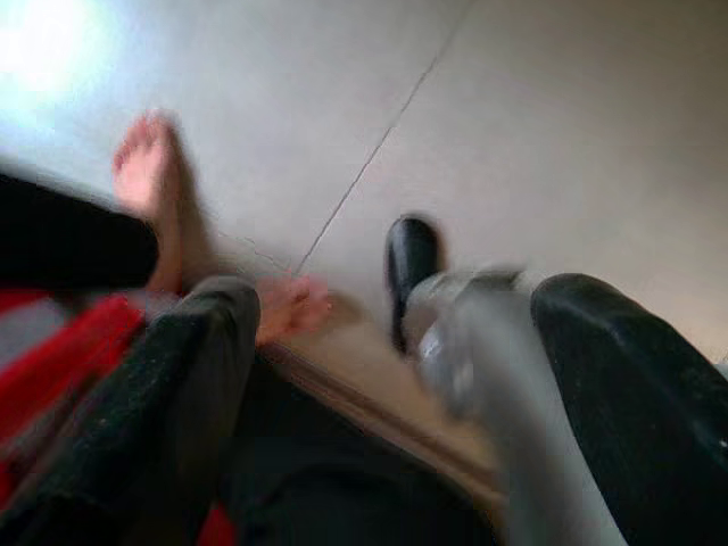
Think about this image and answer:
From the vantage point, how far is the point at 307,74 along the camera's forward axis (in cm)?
58.3

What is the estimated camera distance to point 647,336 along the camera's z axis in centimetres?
6.8

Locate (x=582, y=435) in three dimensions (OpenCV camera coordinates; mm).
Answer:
(39, 29, 81)

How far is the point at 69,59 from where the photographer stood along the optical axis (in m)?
0.604

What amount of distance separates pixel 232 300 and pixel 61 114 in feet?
2.283

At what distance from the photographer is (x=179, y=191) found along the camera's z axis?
0.628 metres

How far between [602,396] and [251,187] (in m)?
0.596

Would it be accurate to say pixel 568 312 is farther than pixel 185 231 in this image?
No

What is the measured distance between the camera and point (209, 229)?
2.074 ft

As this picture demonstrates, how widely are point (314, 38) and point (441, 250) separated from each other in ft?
1.054

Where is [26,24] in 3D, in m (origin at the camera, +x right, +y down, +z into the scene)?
(-0.451, -0.332, 0.598)

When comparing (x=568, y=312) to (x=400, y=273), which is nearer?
(x=568, y=312)

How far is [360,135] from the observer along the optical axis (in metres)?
0.597

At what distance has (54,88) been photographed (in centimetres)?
61.0

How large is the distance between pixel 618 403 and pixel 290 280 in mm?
588

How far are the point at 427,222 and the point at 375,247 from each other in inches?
3.04

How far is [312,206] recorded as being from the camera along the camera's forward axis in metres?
0.618

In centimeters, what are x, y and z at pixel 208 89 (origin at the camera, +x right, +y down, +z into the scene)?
(-21.0, -24.5, 59.8)

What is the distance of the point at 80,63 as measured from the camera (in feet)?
1.980

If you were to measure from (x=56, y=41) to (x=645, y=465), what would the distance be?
30.69 inches
